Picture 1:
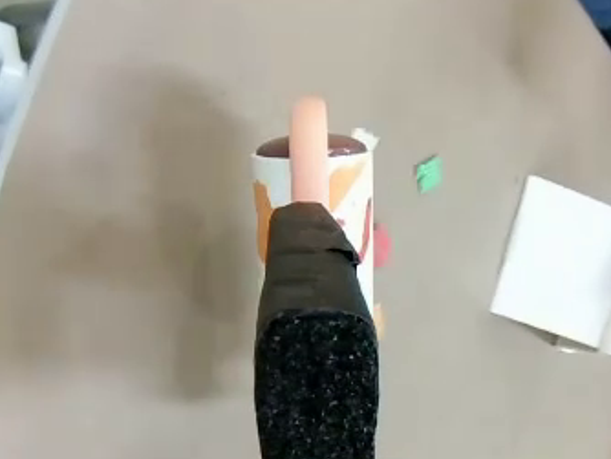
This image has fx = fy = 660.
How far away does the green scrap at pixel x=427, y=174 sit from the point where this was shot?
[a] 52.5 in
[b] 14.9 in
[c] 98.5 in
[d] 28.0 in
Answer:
b
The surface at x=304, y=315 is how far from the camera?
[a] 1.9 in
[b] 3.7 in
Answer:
b
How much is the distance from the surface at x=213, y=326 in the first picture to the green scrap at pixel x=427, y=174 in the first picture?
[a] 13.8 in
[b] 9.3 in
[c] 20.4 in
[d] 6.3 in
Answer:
d
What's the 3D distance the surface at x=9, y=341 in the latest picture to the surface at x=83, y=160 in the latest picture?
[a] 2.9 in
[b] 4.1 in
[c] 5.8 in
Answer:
a
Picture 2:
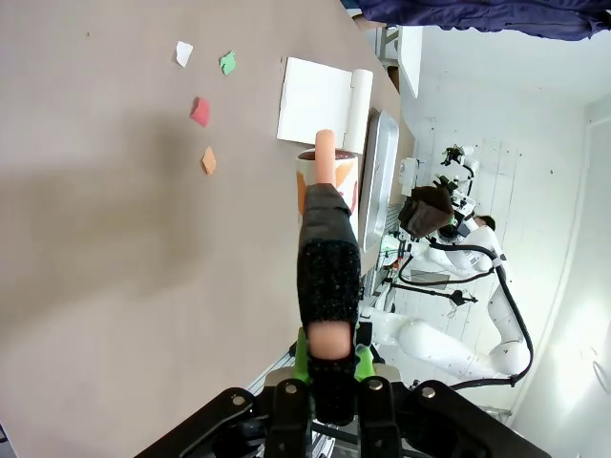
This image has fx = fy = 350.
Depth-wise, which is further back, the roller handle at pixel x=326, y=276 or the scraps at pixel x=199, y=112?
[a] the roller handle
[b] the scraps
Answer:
b
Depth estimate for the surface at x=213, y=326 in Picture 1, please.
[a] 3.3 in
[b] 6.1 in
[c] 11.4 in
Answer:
c
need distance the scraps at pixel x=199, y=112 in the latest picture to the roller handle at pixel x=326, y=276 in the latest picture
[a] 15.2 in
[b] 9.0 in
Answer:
b
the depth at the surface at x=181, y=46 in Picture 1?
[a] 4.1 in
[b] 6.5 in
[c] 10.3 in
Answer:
c
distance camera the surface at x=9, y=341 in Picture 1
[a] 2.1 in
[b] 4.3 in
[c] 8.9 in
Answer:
c
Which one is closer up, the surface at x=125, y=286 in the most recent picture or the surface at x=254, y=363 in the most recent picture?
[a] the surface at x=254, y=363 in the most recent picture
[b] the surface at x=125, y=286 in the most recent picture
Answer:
b
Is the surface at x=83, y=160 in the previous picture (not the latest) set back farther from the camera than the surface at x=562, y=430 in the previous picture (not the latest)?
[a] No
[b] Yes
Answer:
a
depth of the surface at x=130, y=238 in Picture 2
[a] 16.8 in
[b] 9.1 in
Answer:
b
